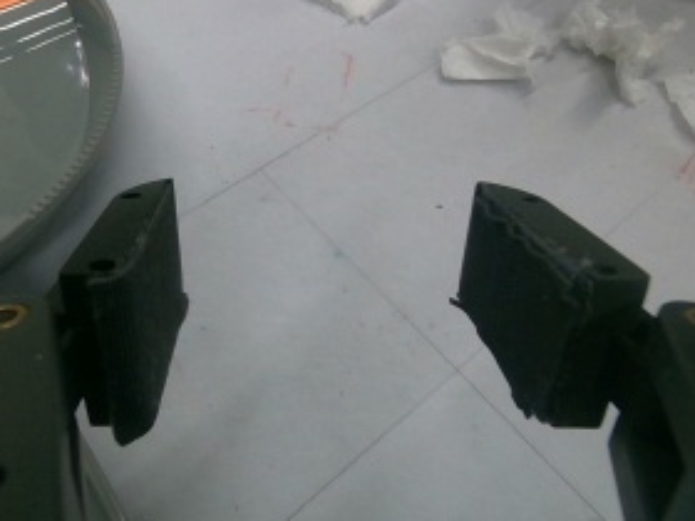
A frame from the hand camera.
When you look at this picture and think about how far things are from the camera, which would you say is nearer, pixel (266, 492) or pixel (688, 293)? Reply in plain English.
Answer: Pixel (266, 492) is the nearer one.
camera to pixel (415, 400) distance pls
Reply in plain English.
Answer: Pixel (415, 400) sits about 15.1 centimetres away.
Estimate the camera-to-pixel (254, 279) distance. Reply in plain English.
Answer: Depth: 16.5 centimetres.
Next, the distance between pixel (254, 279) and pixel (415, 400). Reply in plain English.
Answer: I get 6.0 centimetres.
